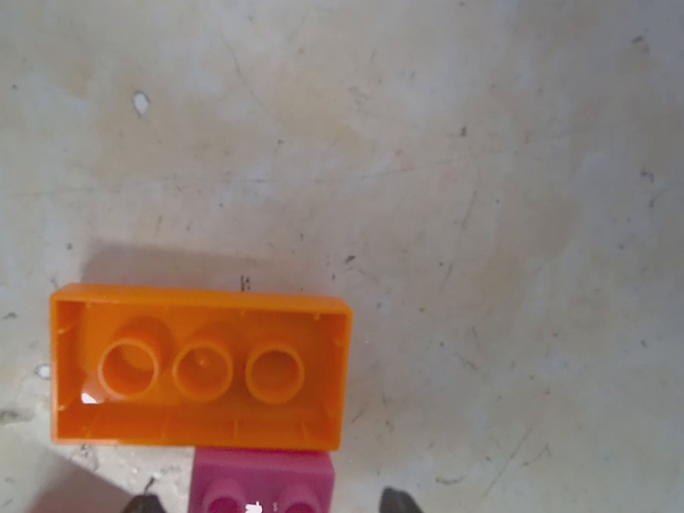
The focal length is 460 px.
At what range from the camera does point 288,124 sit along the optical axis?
105 mm

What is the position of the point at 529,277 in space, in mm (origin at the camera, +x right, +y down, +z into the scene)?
(46, 5, 125)

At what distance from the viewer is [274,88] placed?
0.336 feet

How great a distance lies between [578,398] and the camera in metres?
0.14

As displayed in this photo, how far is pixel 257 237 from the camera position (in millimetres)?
108

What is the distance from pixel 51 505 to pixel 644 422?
15.9cm

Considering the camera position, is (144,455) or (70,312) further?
(144,455)

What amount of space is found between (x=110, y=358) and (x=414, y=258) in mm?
74

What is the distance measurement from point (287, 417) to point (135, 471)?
0.141ft

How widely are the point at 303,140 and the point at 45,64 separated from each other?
59 millimetres

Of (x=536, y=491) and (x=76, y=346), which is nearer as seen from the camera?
(x=76, y=346)

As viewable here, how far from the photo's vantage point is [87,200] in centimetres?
9.8

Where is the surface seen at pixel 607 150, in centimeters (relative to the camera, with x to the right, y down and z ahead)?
(6.4, -2.5, 12.3)

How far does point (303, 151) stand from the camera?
4.19 inches

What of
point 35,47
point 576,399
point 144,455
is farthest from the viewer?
point 576,399

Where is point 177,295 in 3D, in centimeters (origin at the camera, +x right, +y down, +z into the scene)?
(-3.6, 0.8, 9.7)

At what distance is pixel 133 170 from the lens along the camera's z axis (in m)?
0.10

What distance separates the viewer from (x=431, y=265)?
11.9 cm

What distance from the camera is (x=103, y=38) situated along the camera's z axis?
9.2cm

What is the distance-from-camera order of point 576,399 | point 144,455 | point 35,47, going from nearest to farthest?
1. point 35,47
2. point 144,455
3. point 576,399

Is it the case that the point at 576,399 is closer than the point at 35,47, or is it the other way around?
the point at 35,47

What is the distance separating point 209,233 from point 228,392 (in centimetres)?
3.4

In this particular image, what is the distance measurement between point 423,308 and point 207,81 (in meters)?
0.07
